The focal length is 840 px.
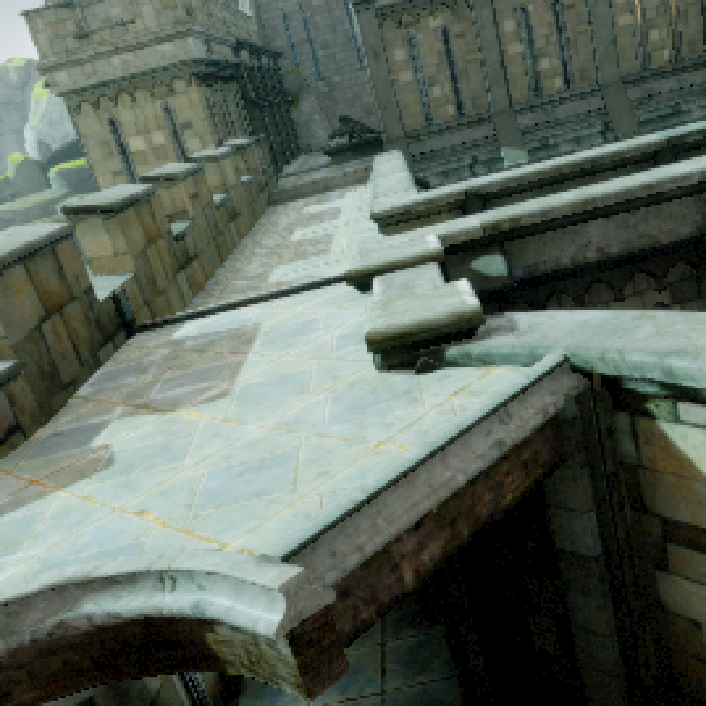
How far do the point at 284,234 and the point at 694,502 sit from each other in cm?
1365

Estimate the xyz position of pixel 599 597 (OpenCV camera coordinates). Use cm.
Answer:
(182, 180, 589)

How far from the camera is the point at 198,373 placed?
8.06m

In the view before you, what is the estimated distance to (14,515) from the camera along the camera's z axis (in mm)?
5837

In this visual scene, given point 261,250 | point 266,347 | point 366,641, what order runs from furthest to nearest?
point 261,250
point 366,641
point 266,347

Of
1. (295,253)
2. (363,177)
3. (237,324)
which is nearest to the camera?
(237,324)

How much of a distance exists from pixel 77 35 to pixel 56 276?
677 inches

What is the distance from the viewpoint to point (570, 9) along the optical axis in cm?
2438

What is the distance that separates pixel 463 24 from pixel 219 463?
21.7 metres

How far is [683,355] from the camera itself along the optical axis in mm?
5010

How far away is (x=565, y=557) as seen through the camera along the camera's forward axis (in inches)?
236

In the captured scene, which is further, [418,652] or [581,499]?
[418,652]

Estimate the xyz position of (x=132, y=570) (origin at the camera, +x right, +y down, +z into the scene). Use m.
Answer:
(-1.15, 1.17, 4.47)

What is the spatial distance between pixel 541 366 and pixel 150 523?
2707mm

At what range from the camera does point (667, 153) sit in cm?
1317

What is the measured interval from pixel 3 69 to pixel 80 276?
8202cm

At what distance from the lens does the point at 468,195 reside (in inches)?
529

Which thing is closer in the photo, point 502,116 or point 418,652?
point 418,652

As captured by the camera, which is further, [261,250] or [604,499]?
[261,250]

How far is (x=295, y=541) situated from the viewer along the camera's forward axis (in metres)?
4.18

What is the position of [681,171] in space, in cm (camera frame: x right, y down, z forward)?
(400, -215, 1015)

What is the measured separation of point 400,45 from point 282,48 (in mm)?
21892

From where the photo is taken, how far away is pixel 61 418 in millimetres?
7836
